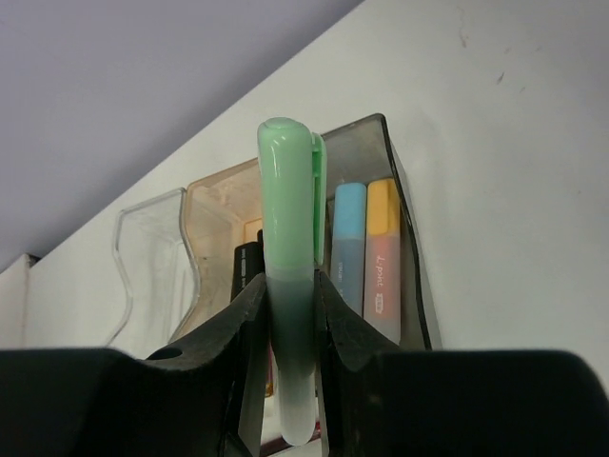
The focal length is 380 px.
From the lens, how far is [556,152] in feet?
0.770

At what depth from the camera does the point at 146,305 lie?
1.175ft

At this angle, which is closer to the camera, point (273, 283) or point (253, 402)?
point (253, 402)

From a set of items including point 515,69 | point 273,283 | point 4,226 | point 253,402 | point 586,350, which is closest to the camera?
point 253,402

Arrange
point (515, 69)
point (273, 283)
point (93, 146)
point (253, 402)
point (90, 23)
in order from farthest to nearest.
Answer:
point (93, 146) → point (90, 23) → point (515, 69) → point (273, 283) → point (253, 402)

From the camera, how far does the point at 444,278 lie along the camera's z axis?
23.8 centimetres

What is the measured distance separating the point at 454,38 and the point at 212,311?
0.955 feet

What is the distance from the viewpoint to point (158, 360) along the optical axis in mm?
63

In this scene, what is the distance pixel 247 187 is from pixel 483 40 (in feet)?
0.713

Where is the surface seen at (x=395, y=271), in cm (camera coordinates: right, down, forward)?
(5.7, 2.6, 24.1)

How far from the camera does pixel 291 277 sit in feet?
0.368

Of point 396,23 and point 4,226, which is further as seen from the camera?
point 4,226

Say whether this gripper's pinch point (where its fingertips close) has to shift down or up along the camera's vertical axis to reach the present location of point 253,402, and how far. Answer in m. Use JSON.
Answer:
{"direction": "down", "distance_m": 0.019}

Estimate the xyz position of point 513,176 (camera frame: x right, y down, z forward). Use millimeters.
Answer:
(134, -35, 242)

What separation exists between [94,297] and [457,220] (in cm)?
36.9

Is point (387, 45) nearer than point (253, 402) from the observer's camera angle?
No

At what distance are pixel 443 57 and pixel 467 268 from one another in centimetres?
17.9

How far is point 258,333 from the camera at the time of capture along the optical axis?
92 mm

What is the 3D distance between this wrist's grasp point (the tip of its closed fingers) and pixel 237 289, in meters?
0.138

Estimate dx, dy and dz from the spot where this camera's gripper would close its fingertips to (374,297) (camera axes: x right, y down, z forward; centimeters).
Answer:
(4.8, 2.3, 8.9)

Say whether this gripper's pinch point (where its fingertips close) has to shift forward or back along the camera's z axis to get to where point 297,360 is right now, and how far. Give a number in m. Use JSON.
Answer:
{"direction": "back", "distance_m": 0.028}

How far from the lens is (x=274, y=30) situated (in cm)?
38.8

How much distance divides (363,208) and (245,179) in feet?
0.296

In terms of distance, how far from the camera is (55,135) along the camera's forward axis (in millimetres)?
400

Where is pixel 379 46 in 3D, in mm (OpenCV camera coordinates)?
(67, -169, 342)

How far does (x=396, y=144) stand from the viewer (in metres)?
0.293

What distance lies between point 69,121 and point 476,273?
41.5cm
